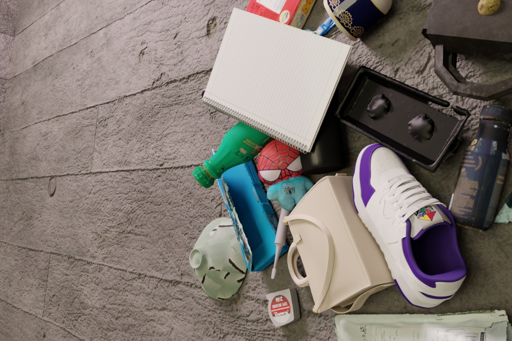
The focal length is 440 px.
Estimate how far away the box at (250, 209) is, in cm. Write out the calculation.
Endpoints: (234, 166), (270, 264)
Actual span ≈ 20.3 cm
Apparent span = √((270 − 234)² + (264 − 166)²) = 104 px
Depth = focal length × actual span / apparent span = 440 × 20.3 / 104 = 85.9 cm
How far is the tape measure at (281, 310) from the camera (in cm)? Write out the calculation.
Endpoints: (280, 290), (287, 324)
Actual span ≈ 6.2 cm
Apparent span = √((287 − 280)² + (324 − 290)²) = 35 px
Depth = focal length × actual span / apparent span = 440 × 6.2 / 35 = 77.9 cm
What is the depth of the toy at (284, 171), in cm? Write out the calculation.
Endpoints: (268, 142), (296, 204)
Actual span ≈ 12.0 cm
Apparent span = √((296 − 268)² + (204 − 142)²) = 68 px
Depth = focal length × actual span / apparent span = 440 × 12.0 / 68 = 77.6 cm
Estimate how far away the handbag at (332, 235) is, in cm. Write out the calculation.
Endpoints: (309, 190), (357, 310)
Actual span ≈ 20.7 cm
Apparent span = √((357 − 309)² + (310 − 190)²) = 129 px
Depth = focal length × actual span / apparent span = 440 × 20.7 / 129 = 70.6 cm
